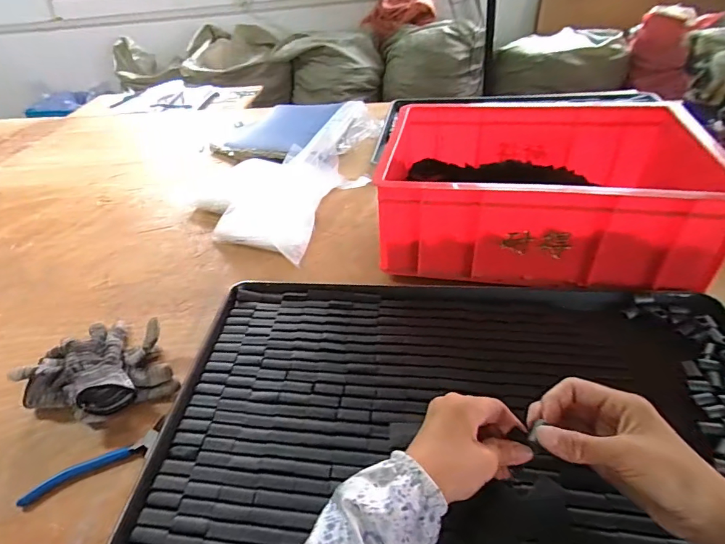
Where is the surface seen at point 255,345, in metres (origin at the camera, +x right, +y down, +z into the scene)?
(-0.131, 0.089, 0.537)

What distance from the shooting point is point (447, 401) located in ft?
1.236

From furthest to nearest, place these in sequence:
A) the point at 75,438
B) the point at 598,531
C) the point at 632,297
the point at 632,297 → the point at 75,438 → the point at 598,531

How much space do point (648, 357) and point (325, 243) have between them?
445 millimetres

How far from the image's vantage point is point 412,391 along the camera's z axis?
1.599ft

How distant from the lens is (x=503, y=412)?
389mm

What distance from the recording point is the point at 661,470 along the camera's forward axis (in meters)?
0.320

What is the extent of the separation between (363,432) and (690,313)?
0.413m

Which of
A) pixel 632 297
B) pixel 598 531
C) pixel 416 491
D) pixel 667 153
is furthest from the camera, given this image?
pixel 667 153

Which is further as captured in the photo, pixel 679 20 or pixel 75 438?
pixel 679 20

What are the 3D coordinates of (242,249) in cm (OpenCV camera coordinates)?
(-20.0, -3.7, 72.8)

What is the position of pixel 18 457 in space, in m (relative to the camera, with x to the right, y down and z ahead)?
(-0.366, 0.198, 0.443)

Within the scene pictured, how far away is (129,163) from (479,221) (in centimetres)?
85.2

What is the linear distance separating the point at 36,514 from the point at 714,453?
621 mm

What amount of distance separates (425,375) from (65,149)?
1156mm

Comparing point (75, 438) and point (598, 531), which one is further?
point (75, 438)

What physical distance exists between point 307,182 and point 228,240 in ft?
0.718

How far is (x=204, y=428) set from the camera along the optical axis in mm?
449

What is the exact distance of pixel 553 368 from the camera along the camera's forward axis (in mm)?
503

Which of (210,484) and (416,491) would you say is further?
(210,484)

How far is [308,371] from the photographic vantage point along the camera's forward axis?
502 mm

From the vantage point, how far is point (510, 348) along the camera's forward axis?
538 millimetres

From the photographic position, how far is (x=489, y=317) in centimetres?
58.0
